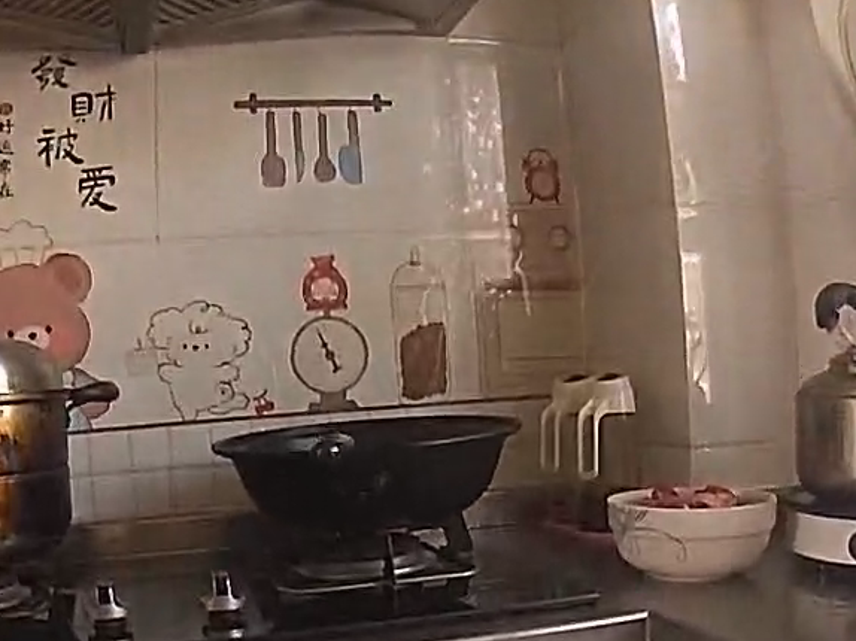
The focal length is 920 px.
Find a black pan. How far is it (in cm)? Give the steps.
Location: (336, 477)
Edges: (243, 487), (496, 467)
Size in pixels = √((496 − 243)² + (487 − 467)²) = 254 px
True size ≈ 25.3 cm
Depth = focal length × true size ÷ size in pixels = 920 × 25.3 ÷ 254 = 91.6 cm
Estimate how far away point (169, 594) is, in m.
0.873
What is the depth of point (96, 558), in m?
1.065
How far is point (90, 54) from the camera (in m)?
1.112
